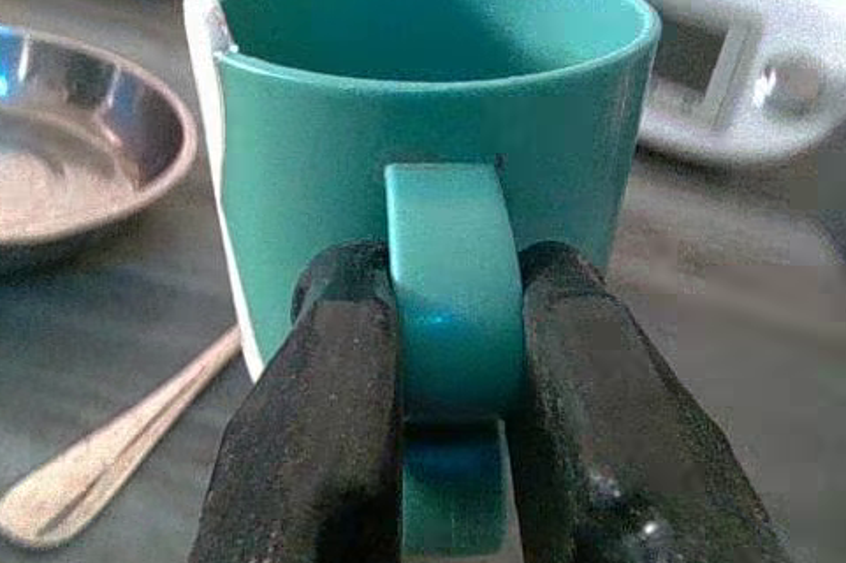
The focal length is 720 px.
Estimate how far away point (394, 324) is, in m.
0.074
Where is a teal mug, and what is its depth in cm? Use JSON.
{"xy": [440, 109], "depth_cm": 9.2}
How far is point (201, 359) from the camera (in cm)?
21.2
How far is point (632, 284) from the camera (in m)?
0.329
